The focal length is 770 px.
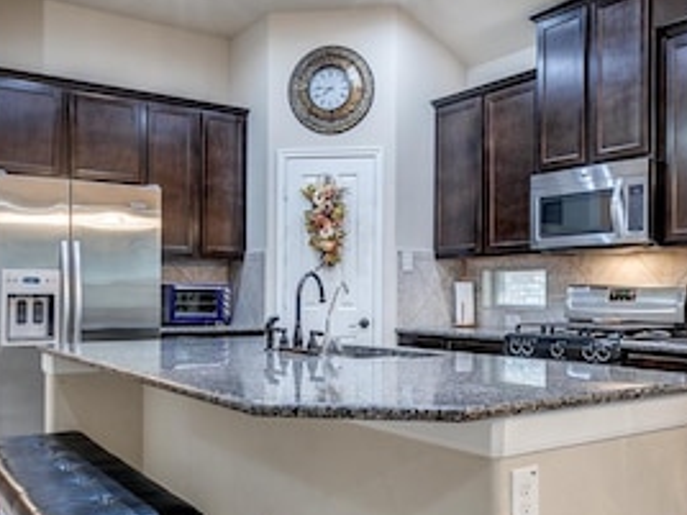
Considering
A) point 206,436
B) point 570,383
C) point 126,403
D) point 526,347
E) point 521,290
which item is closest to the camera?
point 570,383

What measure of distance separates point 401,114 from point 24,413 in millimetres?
3004

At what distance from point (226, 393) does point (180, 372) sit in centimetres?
51

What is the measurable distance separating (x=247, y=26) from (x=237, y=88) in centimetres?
45

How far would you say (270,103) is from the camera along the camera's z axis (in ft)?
17.8

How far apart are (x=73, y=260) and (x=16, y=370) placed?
670 millimetres

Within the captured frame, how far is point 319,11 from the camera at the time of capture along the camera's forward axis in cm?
539

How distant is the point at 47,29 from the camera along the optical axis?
17.3ft

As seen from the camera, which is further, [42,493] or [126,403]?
[126,403]

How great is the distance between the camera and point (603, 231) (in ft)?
13.3

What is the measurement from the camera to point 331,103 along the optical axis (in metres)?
5.36

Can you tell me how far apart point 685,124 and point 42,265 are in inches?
137

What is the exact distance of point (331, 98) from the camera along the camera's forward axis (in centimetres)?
536

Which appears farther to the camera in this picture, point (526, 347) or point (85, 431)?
point (526, 347)

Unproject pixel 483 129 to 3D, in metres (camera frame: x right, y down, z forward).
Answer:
(0.92, -0.84, 5.01)

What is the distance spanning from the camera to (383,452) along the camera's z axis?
190 centimetres

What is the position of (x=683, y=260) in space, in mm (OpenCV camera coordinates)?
(1851, 16, 4087)

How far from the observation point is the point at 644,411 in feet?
6.04

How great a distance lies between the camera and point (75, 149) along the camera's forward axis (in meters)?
4.94

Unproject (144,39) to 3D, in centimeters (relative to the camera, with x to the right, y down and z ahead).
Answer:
(-142, -156, 563)

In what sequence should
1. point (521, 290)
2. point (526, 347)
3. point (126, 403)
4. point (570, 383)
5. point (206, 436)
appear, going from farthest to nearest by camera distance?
point (521, 290) → point (526, 347) → point (126, 403) → point (206, 436) → point (570, 383)

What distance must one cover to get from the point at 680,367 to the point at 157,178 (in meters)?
3.49

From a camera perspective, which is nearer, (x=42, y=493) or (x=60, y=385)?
(x=42, y=493)
